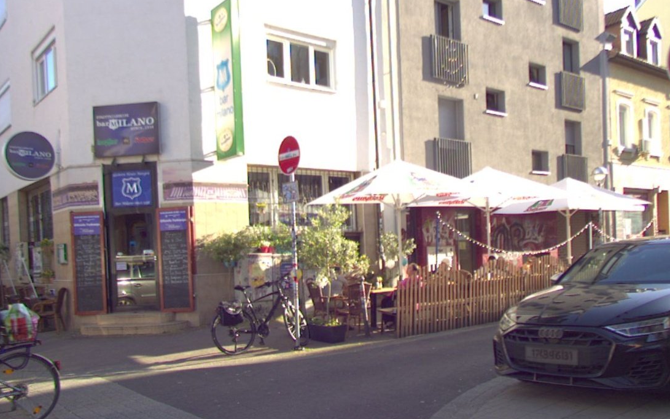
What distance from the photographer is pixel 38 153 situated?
42.3 ft

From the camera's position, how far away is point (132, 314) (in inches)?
474

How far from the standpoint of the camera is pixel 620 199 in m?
16.0

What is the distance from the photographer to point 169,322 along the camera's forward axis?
11.7 metres

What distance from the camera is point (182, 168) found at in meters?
12.4

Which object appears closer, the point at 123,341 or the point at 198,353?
the point at 198,353

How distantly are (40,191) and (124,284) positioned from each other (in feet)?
14.5

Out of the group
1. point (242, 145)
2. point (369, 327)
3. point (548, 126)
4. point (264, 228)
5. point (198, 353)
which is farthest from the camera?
point (548, 126)

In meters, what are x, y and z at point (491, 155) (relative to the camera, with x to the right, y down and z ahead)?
(4.74, -1.59, 18.78)

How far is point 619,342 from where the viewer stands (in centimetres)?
489

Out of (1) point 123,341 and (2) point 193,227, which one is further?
(2) point 193,227

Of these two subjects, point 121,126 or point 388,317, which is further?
point 121,126

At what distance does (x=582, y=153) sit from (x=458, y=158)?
6.79 m

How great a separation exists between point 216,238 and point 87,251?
2617 millimetres

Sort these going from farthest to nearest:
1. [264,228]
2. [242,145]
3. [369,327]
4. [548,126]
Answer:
[548,126], [264,228], [242,145], [369,327]

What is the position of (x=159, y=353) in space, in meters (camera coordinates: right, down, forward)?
(-2.76, 2.20, 9.45)

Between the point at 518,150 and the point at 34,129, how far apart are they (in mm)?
13859

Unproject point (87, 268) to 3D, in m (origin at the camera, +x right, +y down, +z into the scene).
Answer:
(-5.04, 1.18, 12.36)

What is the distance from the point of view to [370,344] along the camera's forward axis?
947cm

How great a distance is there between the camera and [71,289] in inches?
495

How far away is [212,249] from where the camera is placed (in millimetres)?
12393

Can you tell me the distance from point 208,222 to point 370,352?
17.5 feet

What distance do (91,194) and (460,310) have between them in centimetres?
806
